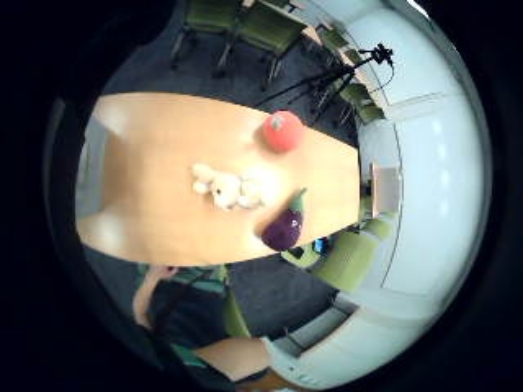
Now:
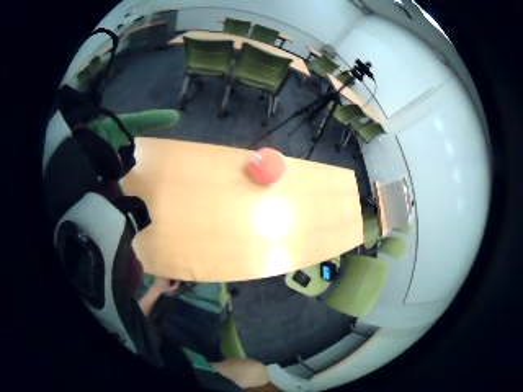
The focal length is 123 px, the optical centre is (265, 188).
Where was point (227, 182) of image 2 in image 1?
[237, 147]
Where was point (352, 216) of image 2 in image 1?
[353, 195]
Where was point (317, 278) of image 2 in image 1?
[310, 250]
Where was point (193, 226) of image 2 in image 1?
[195, 202]
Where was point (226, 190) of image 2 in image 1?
[235, 157]
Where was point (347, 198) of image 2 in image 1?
[350, 176]
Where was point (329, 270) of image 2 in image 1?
[321, 243]
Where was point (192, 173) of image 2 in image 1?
[191, 135]
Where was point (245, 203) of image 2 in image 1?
[257, 173]
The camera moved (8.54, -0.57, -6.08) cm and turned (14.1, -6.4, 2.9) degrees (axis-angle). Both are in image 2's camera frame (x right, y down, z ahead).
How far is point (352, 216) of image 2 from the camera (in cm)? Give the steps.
Same point in image 1: (353, 195)
Lens distortion: too large to triangulate
Estimated depth ~ 60.8 cm
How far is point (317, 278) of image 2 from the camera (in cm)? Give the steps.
Same point in image 1: (310, 250)
Lens distortion: too large to triangulate
Estimated depth ~ 77.6 cm
